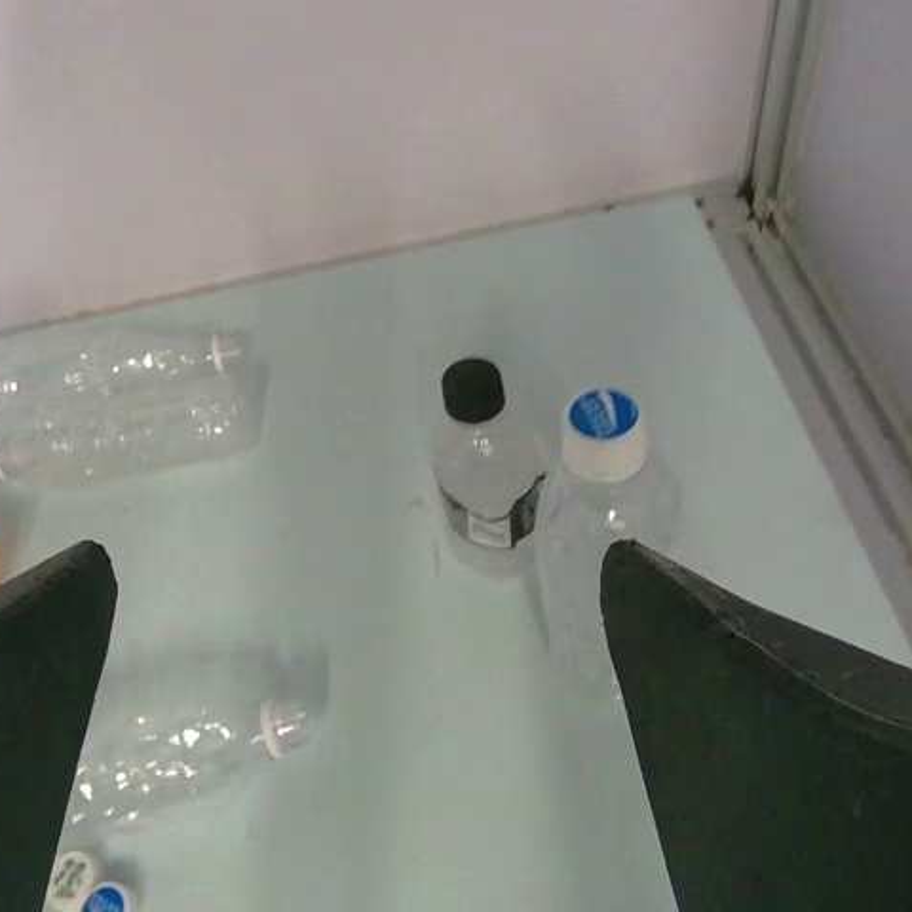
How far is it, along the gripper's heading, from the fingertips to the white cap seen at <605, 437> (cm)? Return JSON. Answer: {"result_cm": 10.7}
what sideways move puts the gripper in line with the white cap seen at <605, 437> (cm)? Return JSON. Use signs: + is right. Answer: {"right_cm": 8.7}
